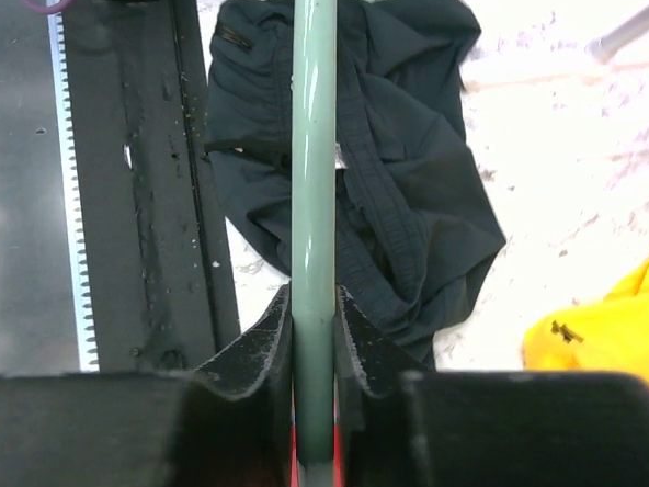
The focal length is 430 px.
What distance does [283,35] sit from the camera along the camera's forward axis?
44.0 centimetres

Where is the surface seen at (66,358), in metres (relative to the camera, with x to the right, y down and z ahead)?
(-0.248, 0.110, 0.406)

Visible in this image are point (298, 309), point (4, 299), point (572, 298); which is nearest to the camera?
point (298, 309)

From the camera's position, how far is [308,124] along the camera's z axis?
0.125 meters

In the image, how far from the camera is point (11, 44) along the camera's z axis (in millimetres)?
444

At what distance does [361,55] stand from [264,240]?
23.8cm

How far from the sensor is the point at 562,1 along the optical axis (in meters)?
0.568

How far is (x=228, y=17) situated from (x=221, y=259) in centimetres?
25.8

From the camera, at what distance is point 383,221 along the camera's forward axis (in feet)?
1.382

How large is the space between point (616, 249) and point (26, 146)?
0.675 metres

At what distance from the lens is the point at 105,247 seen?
427mm

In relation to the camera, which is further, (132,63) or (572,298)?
(572,298)

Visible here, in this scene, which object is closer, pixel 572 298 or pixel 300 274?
pixel 300 274

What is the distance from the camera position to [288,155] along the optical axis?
17.24 inches

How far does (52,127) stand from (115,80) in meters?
0.082

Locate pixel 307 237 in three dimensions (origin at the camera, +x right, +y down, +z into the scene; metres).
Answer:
(-0.005, -0.002, 0.123)

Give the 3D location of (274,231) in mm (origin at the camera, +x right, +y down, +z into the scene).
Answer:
(-48, -11, 413)

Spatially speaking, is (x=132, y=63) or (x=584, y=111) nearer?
(x=132, y=63)

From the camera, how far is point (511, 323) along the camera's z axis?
0.484 m

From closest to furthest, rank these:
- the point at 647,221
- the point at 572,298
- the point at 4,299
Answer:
the point at 4,299, the point at 572,298, the point at 647,221

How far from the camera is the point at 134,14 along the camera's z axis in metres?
0.470

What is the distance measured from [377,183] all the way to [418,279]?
0.339 feet

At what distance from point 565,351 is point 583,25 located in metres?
0.435
